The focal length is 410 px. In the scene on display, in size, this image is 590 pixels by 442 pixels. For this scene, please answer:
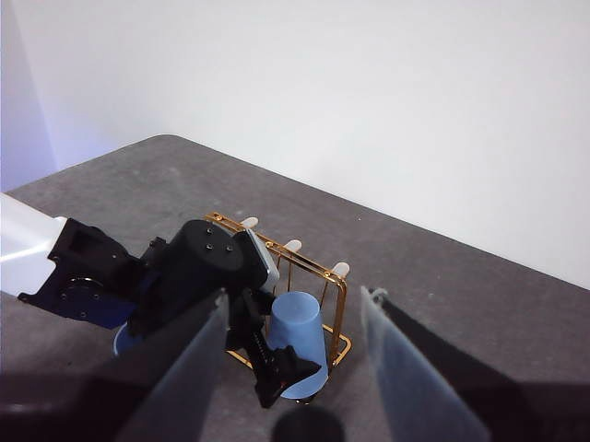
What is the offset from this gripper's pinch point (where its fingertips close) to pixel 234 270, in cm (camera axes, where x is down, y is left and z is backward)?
(1.1, 5.6, -21.2)

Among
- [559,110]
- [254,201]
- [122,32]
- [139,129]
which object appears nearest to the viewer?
[559,110]

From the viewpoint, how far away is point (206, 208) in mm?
873

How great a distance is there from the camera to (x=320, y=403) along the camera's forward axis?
0.541 m

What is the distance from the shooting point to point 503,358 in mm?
622

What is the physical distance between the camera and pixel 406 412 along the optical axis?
0.098m

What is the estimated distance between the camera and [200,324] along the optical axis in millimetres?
101

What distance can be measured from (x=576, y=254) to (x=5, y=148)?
5.051 ft

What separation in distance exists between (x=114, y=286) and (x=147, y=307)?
0.030m

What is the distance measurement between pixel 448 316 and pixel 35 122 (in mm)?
1340

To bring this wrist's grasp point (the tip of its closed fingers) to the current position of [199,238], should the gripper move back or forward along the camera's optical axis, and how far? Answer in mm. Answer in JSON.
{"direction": "forward", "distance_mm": 216}

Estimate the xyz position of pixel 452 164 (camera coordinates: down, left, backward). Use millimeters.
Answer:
(-104, -282, -786)

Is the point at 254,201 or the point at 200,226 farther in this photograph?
the point at 254,201

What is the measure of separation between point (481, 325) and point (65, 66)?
1246mm

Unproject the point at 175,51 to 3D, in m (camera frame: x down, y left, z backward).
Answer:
(-0.395, 0.296, -0.978)

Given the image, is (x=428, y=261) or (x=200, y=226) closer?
(x=200, y=226)

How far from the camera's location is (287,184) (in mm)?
981

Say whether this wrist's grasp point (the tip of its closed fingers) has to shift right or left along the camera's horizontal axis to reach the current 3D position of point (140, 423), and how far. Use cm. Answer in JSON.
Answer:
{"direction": "left", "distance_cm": 2.8}

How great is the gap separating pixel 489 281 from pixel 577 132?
0.286 meters

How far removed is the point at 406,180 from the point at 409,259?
0.165 metres

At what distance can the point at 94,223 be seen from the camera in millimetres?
801

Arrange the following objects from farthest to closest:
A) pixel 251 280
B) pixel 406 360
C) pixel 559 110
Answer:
1. pixel 559 110
2. pixel 251 280
3. pixel 406 360

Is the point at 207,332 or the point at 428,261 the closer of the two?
the point at 207,332

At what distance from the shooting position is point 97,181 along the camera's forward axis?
917 millimetres

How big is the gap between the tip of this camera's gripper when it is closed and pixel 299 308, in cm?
35.9

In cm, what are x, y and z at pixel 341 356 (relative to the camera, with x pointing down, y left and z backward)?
(19.8, -5.6, -59.9)

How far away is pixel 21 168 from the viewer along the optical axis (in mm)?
1351
